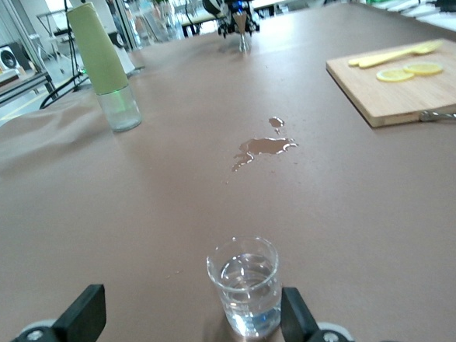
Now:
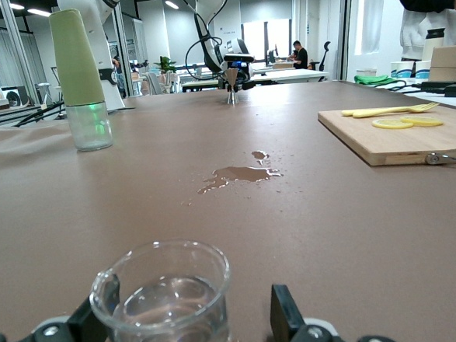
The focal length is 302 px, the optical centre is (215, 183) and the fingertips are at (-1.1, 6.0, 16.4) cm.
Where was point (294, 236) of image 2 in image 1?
[312, 207]
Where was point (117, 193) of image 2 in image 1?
[166, 176]
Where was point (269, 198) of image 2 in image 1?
[289, 171]
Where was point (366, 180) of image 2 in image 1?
[368, 145]
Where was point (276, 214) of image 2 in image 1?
[296, 186]
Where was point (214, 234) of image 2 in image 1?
[252, 209]
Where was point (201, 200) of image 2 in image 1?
[235, 177]
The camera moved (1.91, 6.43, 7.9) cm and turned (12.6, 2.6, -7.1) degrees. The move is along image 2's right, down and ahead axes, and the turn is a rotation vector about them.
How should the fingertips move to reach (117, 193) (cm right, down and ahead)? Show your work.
Same point in image 1: (166, 176)
Lens distortion: small
Corrected for the turn = (166, 176) rotated by (-12.6, -2.6, 7.1) degrees = (148, 236)
Shift in y = 236 - 193 = 43 px
Pixels from centre = 236 - 183 = 53 px
Depth = (focal length * move down - pixels from centre * move ahead) / shift = (302 * 6.43 - 53 * 7.9) / 43 = (1941.86 - 418.7) / 43 = 1523.16 / 43 = 35.4 cm
Right of the camera = (x - centre x) * depth / focal length = (117 - 215) * 35.4 / 302 = -11.5 cm
Down from the camera = (y - centre y) * depth / focal length = (193 - 183) * 35.4 / 302 = 1.2 cm
From the fingertips = (right, down, depth) - fingertips = (-11.5, 1.2, 35.4) - (-1.1, 6.0, 16.4) = (-10.4, -4.8, 19.0) cm
Between the fingers? no
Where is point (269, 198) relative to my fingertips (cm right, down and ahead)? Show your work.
Same point in image 1: (289, 171)
Lens distortion: small
Corrected for the turn = (289, 171) rotated by (-12.6, -2.6, 7.1) degrees = (273, 246)
Shift in y = 246 - 198 = 48 px
Pixels from centre = 246 - 183 = 63 px
Depth = (focal length * move down - pixels from centre * move ahead) / shift = (302 * 6.43 - 63 * 7.9) / 48 = (1941.86 - 497.7) / 48 = 1444.16 / 48 = 30.1 cm
Right of the camera = (x - centre x) * depth / focal length = (269 - 215) * 30.1 / 302 = 5.4 cm
Down from the camera = (y - centre y) * depth / focal length = (198 - 183) * 30.1 / 302 = 1.5 cm
From the fingertips = (right, down, depth) - fingertips = (5.4, 1.5, 30.1) - (-1.1, 6.0, 16.4) = (6.5, -4.5, 13.7) cm
Between the fingers? no
